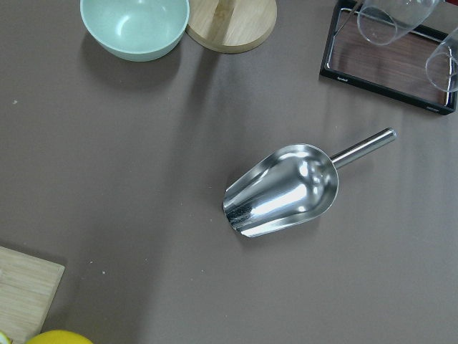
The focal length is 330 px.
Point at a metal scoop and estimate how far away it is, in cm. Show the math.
Position in the image: (291, 186)
Edges: (298, 144), (325, 211)
Apparent span = √((325 − 298)² + (211 − 144)²) = 72 px
Real span ≈ 9.1 cm
Depth = focal length × real span ÷ apparent span = 330 × 9.1 ÷ 72 = 41.7 cm
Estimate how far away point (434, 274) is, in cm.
45.2
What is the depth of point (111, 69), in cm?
45.5
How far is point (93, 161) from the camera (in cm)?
42.5
